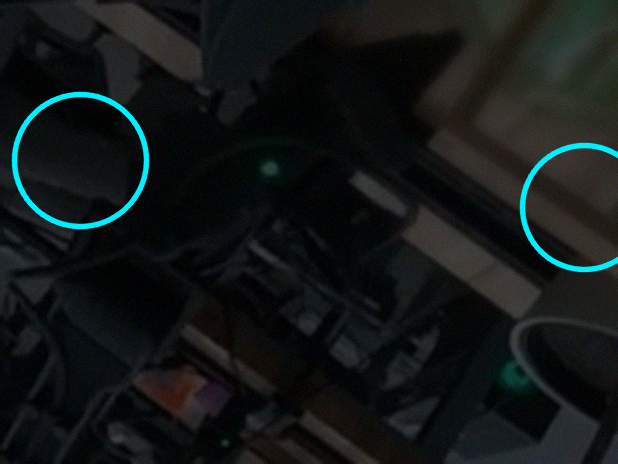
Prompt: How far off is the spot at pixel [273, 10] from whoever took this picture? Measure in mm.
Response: About 83 mm.

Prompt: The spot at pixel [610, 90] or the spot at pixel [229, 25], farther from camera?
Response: The spot at pixel [610, 90].

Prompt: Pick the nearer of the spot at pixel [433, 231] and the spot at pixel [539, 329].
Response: The spot at pixel [539, 329].

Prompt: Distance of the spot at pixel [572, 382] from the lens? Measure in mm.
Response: About 602 mm.

